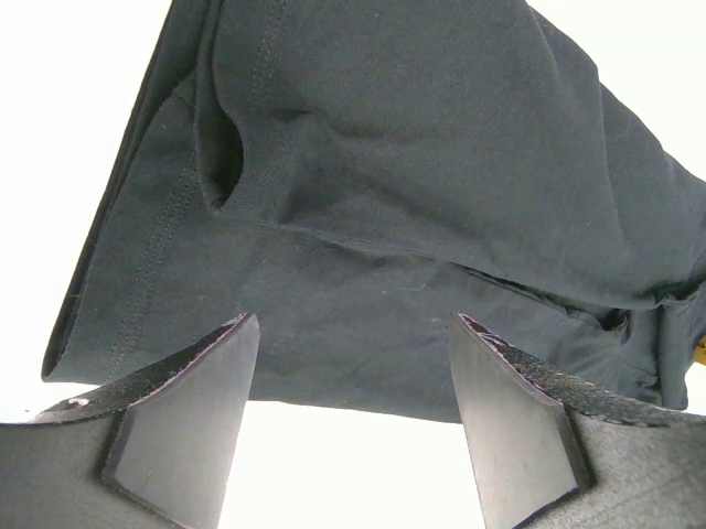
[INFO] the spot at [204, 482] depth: 100 mm
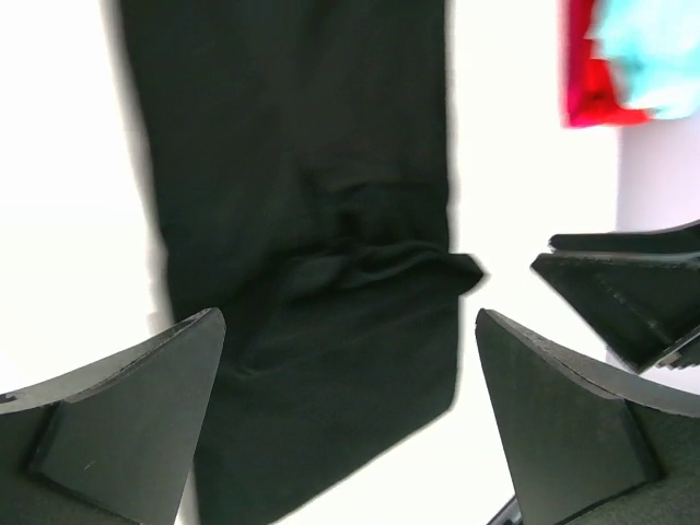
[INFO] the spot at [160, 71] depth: 211 mm
